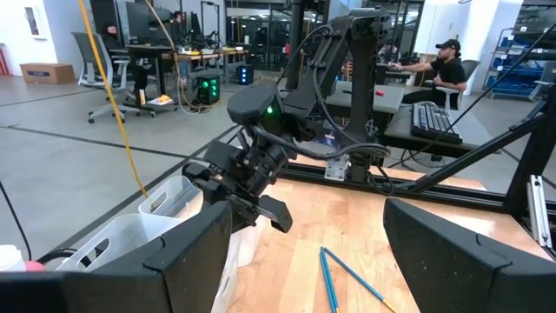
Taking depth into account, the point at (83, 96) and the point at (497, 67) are 7.4 metres apart.
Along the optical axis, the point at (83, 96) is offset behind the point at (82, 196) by 2.7 metres.
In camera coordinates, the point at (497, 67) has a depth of 5.1 metres.
